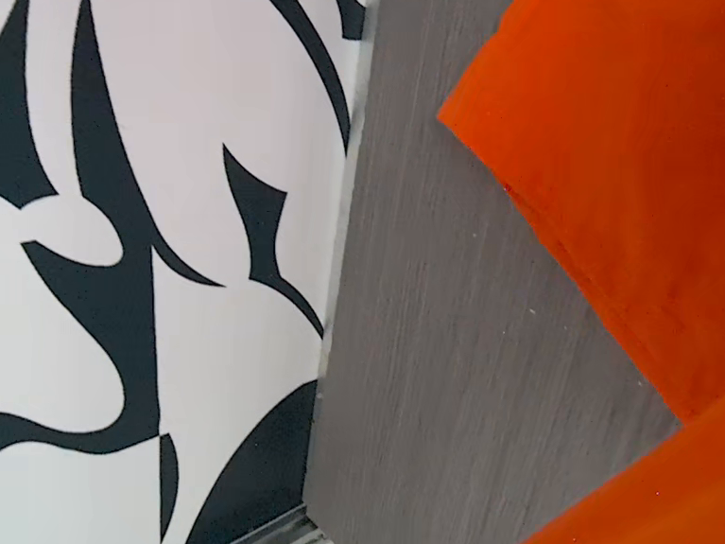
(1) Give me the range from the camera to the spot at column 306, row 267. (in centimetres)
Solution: 49.5cm
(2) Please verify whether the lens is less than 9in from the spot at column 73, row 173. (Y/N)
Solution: N
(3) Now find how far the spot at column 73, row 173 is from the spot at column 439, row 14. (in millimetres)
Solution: 218mm
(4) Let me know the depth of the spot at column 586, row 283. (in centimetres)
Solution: 31.7cm
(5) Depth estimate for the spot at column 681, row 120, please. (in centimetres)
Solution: 27.2cm
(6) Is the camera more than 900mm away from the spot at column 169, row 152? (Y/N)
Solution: N
